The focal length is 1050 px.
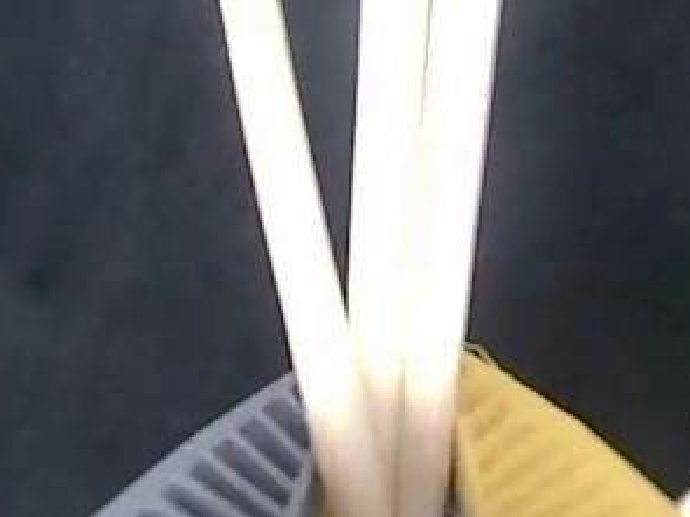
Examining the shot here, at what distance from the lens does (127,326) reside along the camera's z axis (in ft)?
0.513

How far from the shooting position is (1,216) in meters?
0.153

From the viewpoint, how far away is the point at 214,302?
6.09 inches

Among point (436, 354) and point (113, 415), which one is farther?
point (113, 415)

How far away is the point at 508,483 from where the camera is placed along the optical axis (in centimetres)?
10.7

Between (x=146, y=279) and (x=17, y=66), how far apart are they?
0.110 feet

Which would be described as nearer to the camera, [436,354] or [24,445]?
[436,354]

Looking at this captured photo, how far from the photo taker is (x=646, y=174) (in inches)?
5.74

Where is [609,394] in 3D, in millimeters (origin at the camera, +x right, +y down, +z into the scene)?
(39, 20, 155)

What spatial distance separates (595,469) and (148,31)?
0.273 feet

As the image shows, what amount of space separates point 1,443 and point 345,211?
0.200 ft

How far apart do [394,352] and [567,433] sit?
21 mm

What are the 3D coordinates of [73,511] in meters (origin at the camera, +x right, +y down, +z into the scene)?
(-0.040, 0.037, 0.164)

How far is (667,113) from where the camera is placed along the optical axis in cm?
14.4

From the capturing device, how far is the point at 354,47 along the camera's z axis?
146 mm

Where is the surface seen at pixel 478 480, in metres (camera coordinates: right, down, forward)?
(0.014, 0.023, 0.109)

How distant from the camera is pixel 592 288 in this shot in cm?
15.1

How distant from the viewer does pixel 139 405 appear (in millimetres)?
159

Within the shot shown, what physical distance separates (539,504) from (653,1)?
73mm
